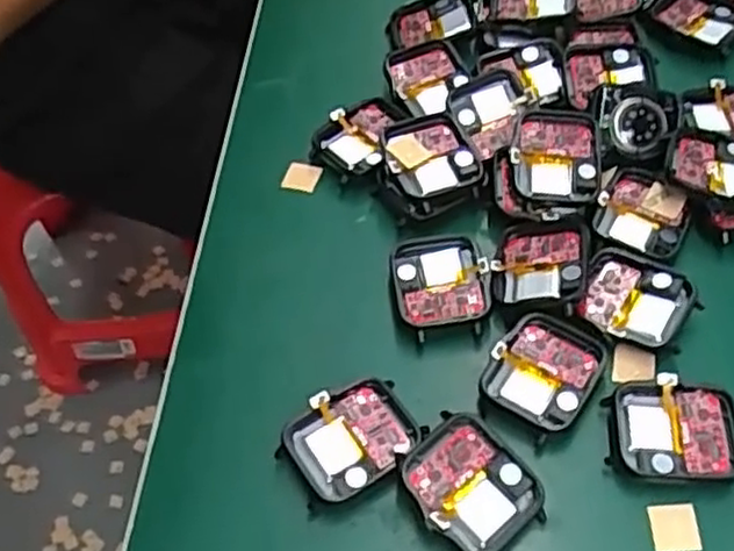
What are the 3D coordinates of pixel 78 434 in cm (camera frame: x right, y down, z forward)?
(-38.1, 21.0, 110.8)

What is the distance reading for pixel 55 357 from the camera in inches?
42.02

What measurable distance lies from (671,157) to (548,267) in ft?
0.250

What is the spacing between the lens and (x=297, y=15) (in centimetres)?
44.4

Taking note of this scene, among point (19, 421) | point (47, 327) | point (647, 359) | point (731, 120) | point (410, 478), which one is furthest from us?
point (19, 421)

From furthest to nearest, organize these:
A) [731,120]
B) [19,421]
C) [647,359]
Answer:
[19,421] > [731,120] > [647,359]

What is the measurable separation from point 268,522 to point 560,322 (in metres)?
0.129

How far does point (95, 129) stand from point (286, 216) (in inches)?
16.64

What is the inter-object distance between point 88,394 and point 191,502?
91.2cm

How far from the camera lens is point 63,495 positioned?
1.050 metres

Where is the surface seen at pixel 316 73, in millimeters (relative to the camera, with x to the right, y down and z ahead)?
(-25, -101, 412)

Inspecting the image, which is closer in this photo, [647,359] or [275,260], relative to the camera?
[647,359]

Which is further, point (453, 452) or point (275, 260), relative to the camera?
point (275, 260)

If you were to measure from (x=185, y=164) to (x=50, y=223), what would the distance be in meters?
0.599

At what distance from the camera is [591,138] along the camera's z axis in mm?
347

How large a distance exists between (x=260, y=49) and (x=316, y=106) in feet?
0.203

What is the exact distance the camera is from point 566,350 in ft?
0.998

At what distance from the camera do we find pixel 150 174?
30.71 inches

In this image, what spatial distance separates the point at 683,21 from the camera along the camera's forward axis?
409mm

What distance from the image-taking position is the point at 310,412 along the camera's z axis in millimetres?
297

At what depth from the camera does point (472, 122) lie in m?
0.372

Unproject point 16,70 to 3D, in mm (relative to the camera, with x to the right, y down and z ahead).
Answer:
(-278, -163, 669)

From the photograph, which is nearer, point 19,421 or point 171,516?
point 171,516
